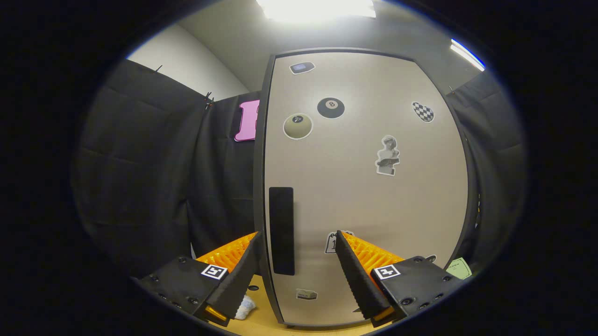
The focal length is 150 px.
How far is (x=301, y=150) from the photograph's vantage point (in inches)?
8.27

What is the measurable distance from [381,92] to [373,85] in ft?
0.07

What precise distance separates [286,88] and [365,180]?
219mm

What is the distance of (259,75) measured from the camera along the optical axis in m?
1.80

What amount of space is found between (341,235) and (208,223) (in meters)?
0.84

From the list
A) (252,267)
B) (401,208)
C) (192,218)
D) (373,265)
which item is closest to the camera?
(373,265)

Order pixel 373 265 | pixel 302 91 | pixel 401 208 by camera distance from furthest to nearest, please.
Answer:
1. pixel 302 91
2. pixel 401 208
3. pixel 373 265

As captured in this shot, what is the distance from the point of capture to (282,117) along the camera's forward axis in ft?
0.73

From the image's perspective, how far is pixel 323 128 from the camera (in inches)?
8.18

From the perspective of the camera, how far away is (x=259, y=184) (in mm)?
207

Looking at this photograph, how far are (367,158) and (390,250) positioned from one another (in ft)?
0.53

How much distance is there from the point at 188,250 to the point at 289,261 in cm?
96.7

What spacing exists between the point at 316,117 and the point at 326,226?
7.02 inches

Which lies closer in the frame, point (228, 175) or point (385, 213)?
point (385, 213)

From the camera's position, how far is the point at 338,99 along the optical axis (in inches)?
8.23

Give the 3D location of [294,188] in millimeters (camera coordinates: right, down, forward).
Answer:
(-7, 27, 205)

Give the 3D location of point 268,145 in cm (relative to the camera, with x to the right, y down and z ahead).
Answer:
(-4.8, -4.4, 22.1)

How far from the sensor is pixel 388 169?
7.11 inches

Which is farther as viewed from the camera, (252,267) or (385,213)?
(385,213)

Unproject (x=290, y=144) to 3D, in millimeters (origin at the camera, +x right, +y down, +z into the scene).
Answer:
(-13, -45, 214)

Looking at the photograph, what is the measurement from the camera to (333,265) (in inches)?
7.03

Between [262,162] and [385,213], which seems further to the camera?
[262,162]

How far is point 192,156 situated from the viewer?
81.2 centimetres
